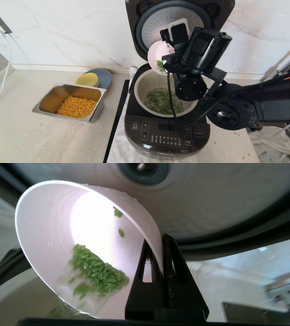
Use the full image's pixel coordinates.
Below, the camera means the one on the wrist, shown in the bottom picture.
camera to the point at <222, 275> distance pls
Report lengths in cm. It's 49.6 cm away.
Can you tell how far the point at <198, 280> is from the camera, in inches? The camera is 18.6 in from the point at <198, 280>.
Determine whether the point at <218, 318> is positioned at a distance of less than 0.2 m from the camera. Nope.
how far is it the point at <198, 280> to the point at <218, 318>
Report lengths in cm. approx 12.0 cm
